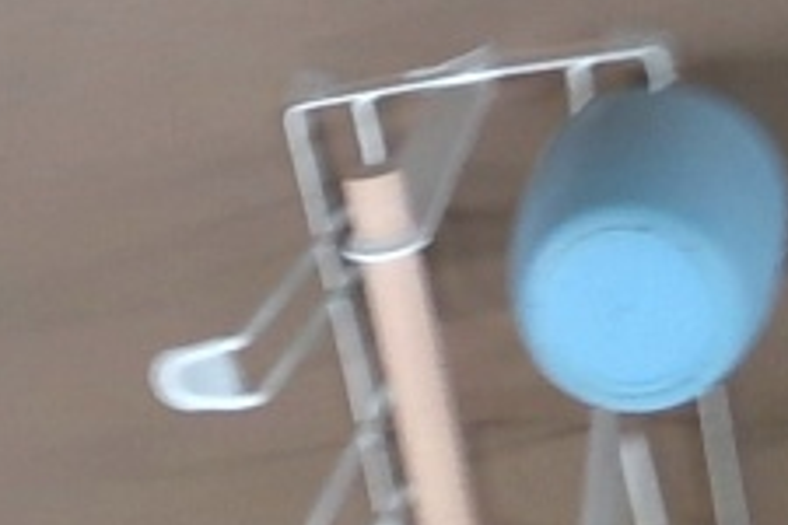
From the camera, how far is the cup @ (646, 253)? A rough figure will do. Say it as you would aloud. Three hundred twenty millimetres.
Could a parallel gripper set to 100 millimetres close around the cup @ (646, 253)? Yes.
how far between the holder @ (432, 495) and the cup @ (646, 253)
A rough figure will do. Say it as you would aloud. Eighty millimetres.
